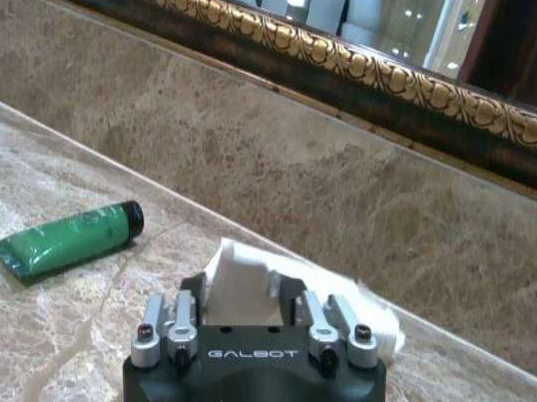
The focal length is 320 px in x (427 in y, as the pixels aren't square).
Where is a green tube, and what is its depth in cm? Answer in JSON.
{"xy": [64, 238], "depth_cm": 22.3}
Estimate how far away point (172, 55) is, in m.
0.382
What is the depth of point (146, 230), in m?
0.311
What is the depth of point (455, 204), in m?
0.313
